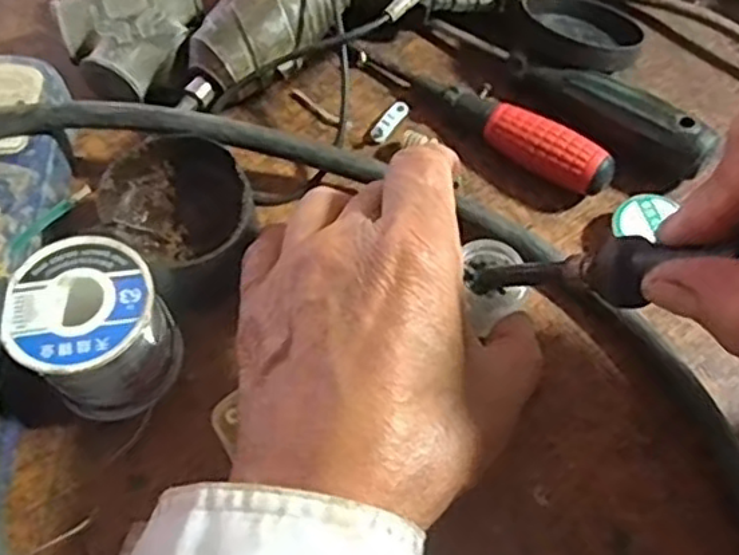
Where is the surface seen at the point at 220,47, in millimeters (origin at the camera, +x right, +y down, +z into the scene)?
(-66, -101, 334)

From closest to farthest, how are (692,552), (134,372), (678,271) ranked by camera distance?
1. (678,271)
2. (692,552)
3. (134,372)

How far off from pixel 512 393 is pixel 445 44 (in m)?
0.205

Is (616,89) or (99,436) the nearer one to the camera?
(99,436)

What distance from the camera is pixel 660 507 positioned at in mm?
272

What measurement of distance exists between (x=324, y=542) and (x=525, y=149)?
0.654 ft

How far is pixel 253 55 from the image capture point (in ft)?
1.108

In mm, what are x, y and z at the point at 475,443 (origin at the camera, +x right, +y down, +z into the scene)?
(32, 50, 228)

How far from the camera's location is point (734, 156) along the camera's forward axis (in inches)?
7.71

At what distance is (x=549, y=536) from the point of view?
26.8cm

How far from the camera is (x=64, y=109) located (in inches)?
12.47

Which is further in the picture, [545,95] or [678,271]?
[545,95]

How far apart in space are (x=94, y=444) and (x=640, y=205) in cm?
24.1

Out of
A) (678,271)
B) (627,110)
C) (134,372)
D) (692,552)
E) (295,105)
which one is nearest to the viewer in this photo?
(678,271)

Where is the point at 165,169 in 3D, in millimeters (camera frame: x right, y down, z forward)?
(-86, -46, 321)

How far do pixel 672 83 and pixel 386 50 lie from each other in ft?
0.462

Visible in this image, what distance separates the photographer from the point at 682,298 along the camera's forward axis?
20.4cm

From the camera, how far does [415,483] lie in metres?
0.209

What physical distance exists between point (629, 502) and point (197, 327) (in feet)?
0.589

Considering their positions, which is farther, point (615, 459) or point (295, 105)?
point (295, 105)

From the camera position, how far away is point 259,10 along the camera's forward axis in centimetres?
33.8

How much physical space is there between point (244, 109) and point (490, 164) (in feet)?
0.397

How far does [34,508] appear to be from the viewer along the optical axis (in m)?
0.279
